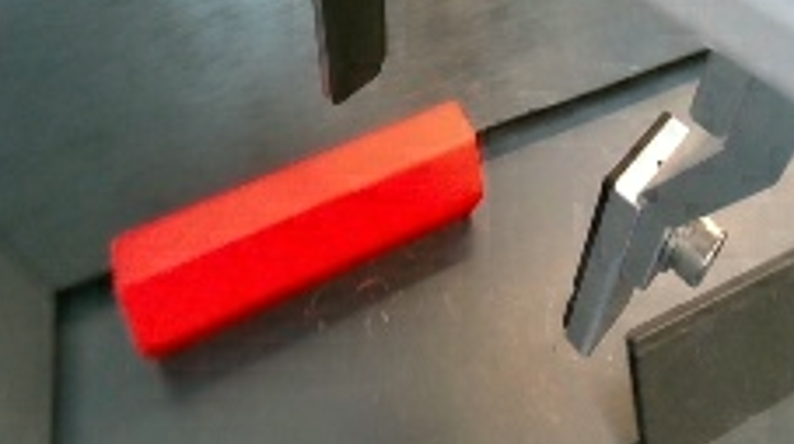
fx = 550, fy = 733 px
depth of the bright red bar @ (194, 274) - 20.9 cm
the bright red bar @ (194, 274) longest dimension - 14.8 cm
